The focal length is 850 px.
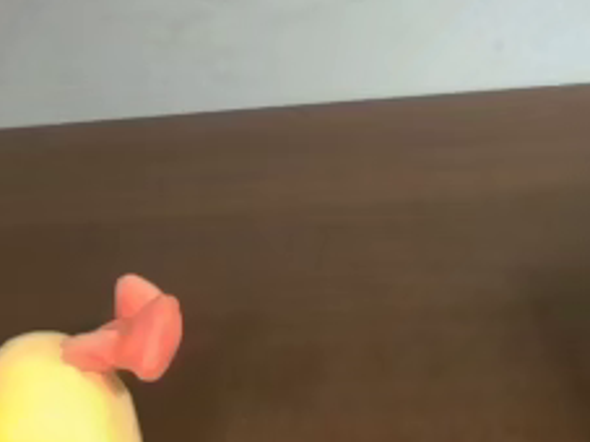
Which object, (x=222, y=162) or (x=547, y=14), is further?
(x=547, y=14)

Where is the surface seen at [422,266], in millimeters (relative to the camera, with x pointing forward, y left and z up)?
(435, -64, -23)

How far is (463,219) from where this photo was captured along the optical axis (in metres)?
0.473

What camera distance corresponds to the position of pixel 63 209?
0.510 m

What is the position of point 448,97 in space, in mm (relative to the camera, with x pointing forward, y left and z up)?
(616, -109, 88)

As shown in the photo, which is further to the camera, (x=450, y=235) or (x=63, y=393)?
(x=450, y=235)

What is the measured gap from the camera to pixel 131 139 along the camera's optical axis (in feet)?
1.939

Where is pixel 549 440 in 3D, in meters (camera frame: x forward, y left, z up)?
(0.329, -0.096, -0.084)

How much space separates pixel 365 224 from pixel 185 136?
174 millimetres

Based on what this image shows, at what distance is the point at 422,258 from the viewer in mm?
442

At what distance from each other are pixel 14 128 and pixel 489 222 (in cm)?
36.0

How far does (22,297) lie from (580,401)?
27.2 centimetres

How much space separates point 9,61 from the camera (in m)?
0.597

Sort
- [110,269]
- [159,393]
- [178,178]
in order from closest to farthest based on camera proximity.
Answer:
1. [159,393]
2. [110,269]
3. [178,178]

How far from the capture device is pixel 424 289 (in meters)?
0.417

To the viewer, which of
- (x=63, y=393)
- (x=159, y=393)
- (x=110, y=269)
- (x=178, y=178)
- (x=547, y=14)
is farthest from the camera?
(x=547, y=14)

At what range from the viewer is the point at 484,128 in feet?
1.869

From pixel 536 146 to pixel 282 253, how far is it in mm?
192

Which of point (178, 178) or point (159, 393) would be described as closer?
point (159, 393)

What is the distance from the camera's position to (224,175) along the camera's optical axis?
53.4 centimetres

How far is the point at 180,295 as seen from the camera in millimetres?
426

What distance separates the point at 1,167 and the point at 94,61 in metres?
0.103

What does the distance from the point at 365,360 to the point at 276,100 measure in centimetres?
29.1
